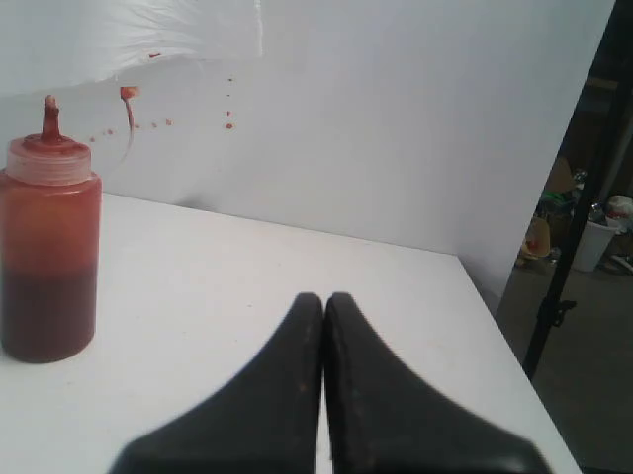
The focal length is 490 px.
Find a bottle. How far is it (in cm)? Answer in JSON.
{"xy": [48, 252], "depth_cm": 35.9}
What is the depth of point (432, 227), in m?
0.732
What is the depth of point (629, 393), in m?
1.834
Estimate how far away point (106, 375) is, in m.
0.401
